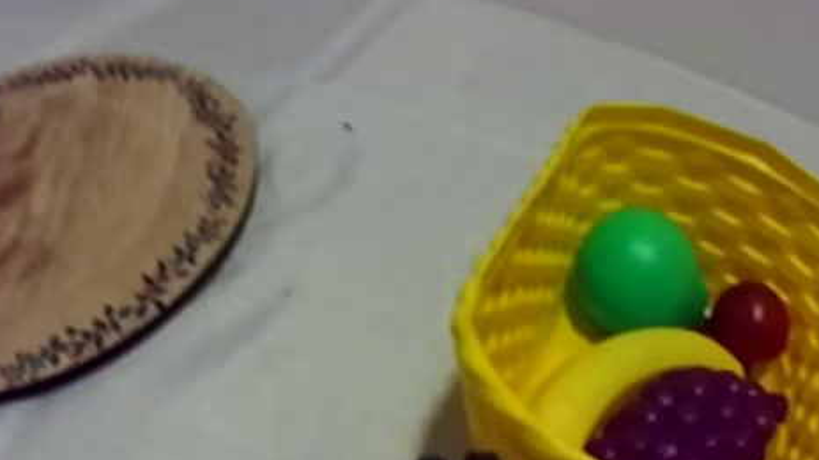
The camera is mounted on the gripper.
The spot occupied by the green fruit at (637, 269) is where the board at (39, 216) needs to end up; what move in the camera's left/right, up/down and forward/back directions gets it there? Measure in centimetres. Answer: 34.3cm to the right, 3.8cm down, 1.8cm back
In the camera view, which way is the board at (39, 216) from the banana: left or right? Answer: Left
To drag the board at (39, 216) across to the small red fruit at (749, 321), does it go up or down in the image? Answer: Down
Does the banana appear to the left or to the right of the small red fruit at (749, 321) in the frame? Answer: Left
